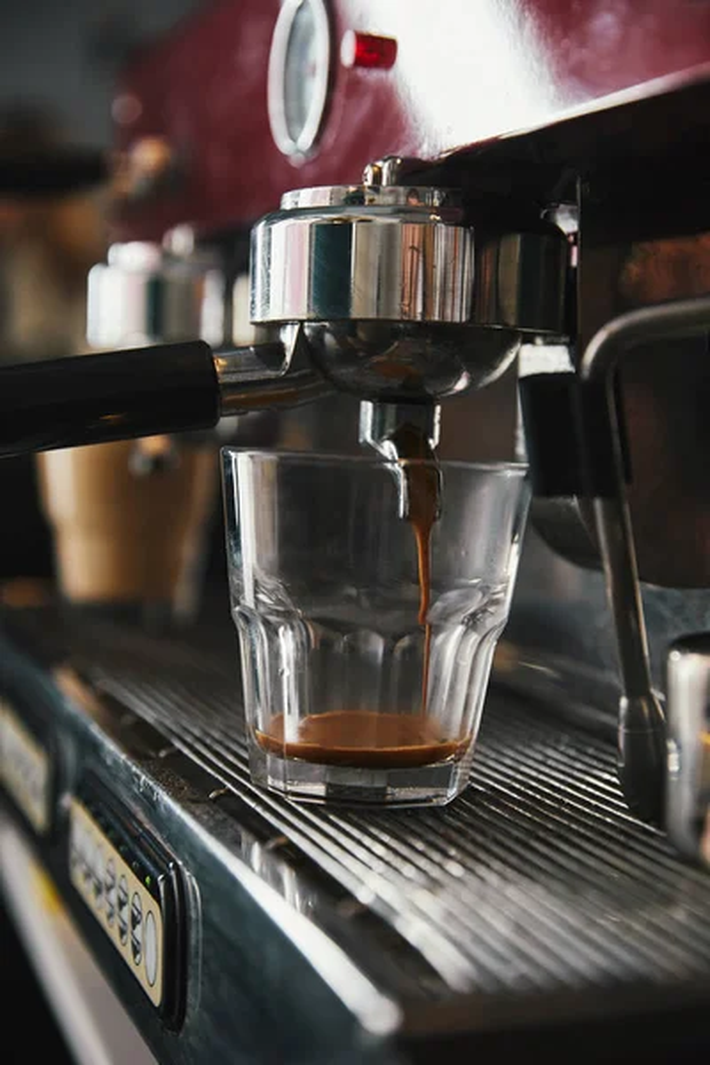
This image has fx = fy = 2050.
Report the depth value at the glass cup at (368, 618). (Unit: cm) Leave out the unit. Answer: 53.5
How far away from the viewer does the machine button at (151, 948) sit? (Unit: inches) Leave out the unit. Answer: 20.7
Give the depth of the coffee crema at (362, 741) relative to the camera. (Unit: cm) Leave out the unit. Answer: 52.8
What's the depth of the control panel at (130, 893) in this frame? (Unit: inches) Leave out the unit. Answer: 21.8
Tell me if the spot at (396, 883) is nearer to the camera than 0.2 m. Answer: No
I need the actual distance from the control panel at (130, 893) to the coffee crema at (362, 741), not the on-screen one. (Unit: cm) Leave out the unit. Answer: 8.0
